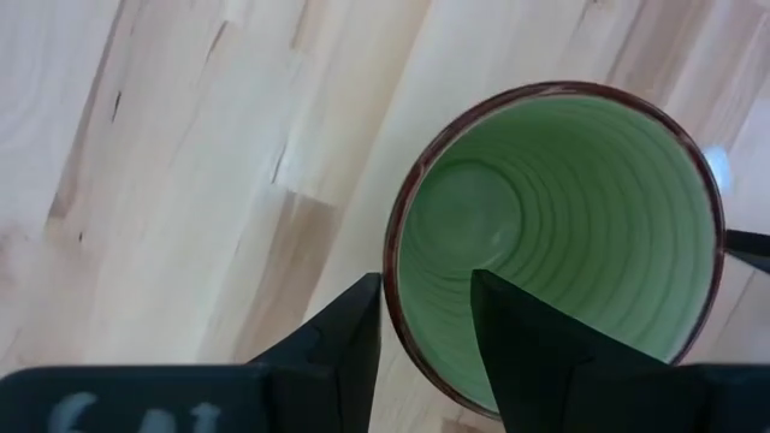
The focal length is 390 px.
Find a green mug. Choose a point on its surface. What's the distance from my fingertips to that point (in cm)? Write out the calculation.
Where the fingertips would meet: pixel (425, 288), depth ≈ 11.0 cm
Green mug: pixel (560, 194), depth ≈ 15.0 cm
Ahead = object depth − fingertip depth = 15.0 − 11.0 = 4.0 cm
Right of the fingertips ≈ 5.6 cm
Down from the fingertips ≈ -2.9 cm
Total distance = √(ahead² + right² + down²) = √(4.0² + 5.6² + (-2.9)²) = 7.5 cm
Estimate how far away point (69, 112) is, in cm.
18.1
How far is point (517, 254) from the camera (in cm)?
18.2
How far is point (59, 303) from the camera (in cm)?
19.0
